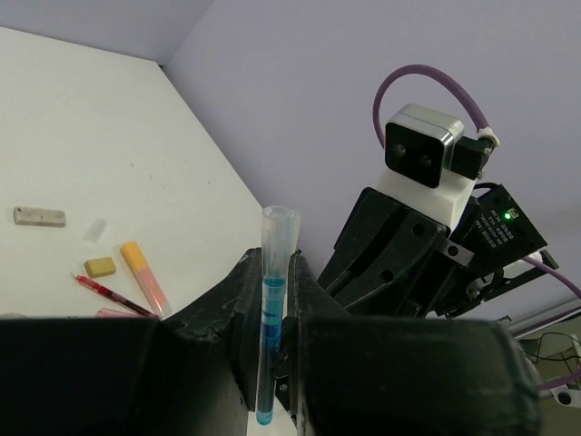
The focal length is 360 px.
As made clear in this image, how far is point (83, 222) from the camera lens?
48.8 cm

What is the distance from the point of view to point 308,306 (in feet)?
0.287

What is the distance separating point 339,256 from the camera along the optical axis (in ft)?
0.711

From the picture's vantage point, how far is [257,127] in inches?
34.29

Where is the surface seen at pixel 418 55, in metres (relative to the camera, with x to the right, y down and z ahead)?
(0.255, -0.328, 0.700)

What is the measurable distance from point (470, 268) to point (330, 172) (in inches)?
22.70

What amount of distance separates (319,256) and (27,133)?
623 mm

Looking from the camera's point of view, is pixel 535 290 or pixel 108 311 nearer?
pixel 108 311

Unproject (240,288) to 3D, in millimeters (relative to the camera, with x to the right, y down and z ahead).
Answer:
(-14, 19, 101)

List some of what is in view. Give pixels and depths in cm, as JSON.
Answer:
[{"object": "red pen", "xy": [110, 295], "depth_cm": 45.1}, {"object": "orange stick", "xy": [145, 276], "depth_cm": 49.7}, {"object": "beige block", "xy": [100, 266], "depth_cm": 45.7}, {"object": "grey block", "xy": [41, 216], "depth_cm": 43.6}]

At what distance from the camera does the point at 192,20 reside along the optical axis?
854 millimetres

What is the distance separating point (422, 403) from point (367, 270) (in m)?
0.181

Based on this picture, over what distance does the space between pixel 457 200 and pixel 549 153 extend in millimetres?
579

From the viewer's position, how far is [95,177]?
547 mm

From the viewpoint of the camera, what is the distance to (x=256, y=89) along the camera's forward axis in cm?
85.1

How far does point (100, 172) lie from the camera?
22.07 inches

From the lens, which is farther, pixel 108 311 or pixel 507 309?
pixel 507 309

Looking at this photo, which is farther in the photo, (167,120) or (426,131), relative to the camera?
(167,120)
